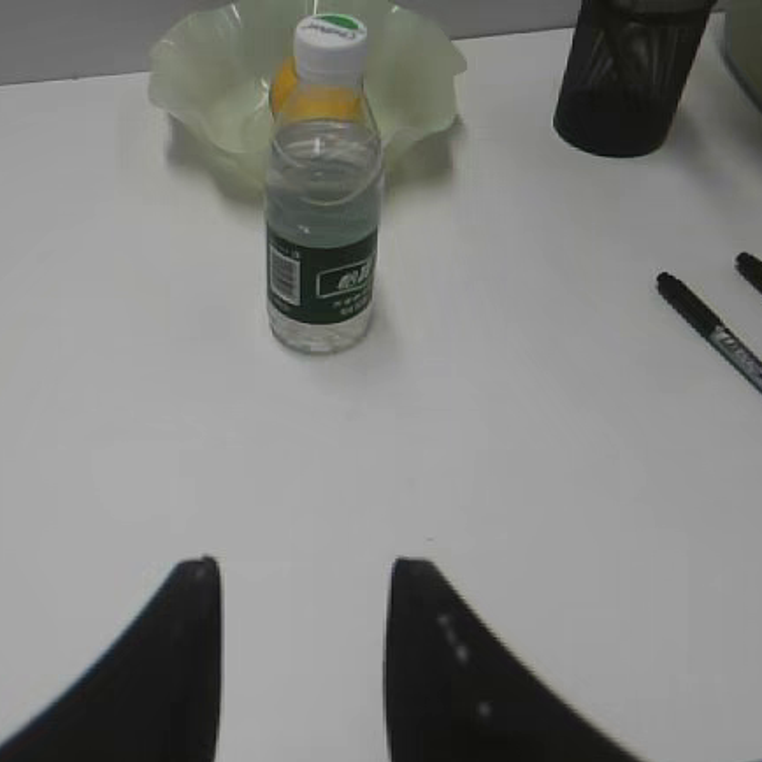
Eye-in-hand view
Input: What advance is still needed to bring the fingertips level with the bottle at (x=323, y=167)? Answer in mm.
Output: 302 mm
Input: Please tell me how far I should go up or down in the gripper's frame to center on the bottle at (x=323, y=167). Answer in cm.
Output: 3.0 cm up
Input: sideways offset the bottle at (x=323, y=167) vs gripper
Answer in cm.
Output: 1.4 cm to the right
